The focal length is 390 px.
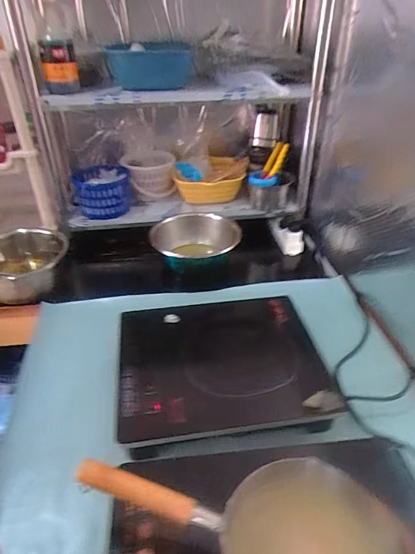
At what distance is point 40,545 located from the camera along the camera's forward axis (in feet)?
1.856

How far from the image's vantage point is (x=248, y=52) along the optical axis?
1.050 m

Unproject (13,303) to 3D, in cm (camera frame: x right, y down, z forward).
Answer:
(-50.6, 6.9, 102.2)

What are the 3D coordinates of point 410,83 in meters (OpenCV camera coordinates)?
(0.542, -0.516, 1.044)

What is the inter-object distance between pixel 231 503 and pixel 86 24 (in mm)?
1327

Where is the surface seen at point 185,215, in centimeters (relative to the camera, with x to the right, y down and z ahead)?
(-7.0, -19.5, 123.7)

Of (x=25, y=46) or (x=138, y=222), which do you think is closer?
(x=25, y=46)

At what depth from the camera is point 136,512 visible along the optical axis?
1.709 ft

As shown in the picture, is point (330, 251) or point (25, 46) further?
point (330, 251)

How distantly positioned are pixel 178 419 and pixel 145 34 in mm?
1096

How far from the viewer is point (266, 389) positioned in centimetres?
69.4

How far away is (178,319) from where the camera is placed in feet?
2.808

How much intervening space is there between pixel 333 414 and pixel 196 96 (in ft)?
2.733

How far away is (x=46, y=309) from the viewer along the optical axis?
40.11 inches

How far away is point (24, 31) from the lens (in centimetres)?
93.8

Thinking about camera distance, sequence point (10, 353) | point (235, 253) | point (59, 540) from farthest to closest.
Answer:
1. point (235, 253)
2. point (10, 353)
3. point (59, 540)

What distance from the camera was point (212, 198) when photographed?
1275mm

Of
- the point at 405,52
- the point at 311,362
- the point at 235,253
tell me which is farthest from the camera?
the point at 235,253

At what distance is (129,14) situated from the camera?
111.5 cm

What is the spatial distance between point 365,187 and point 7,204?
1.228 meters

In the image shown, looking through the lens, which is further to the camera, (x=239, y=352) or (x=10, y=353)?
(x=10, y=353)

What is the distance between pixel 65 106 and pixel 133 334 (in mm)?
668

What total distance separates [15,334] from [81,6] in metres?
0.961
